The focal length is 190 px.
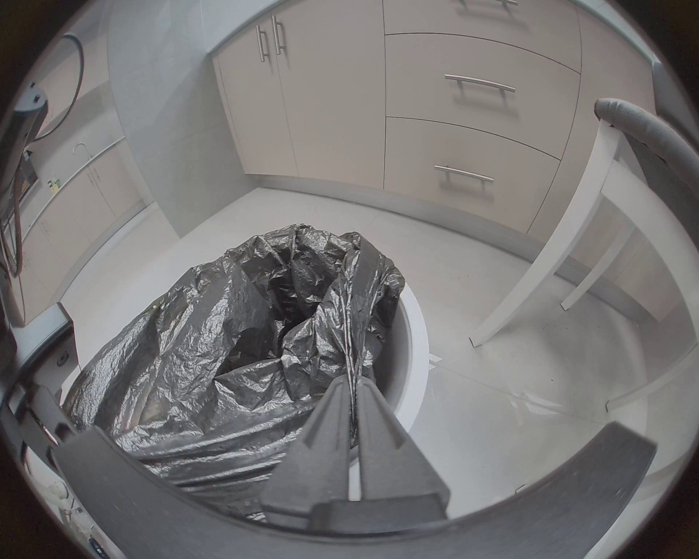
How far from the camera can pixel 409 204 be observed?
2.071ft

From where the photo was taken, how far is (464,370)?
0.318 m

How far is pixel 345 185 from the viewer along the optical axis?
0.707 metres

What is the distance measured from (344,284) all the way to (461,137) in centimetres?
48.6

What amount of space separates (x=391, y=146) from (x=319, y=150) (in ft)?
0.865

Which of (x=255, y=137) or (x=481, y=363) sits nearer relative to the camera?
(x=481, y=363)

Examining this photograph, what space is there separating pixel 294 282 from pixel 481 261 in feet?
1.832

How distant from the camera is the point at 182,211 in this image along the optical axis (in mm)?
661

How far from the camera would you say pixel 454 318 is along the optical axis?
39.3 centimetres

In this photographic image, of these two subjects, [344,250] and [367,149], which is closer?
[344,250]

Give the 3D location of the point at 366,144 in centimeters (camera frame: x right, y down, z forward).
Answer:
(5.0, -40.3, 48.9)

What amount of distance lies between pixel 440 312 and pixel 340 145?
575mm

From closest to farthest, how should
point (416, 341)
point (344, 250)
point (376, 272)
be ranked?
1. point (416, 341)
2. point (376, 272)
3. point (344, 250)

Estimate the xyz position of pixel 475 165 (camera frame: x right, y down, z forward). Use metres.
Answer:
(0.318, -0.288, 0.378)

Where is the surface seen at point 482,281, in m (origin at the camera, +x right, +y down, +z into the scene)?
(0.365, 0.007, 0.455)

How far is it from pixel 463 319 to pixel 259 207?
90.2 cm

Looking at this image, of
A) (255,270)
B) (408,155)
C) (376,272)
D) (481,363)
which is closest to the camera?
(376,272)

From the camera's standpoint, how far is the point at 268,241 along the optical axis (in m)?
0.220

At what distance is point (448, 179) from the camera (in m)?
0.446

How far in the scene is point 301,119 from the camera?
1.690 feet

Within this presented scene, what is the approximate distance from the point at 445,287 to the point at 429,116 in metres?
0.434

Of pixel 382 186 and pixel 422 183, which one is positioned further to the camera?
pixel 382 186

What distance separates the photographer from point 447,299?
42.9 centimetres
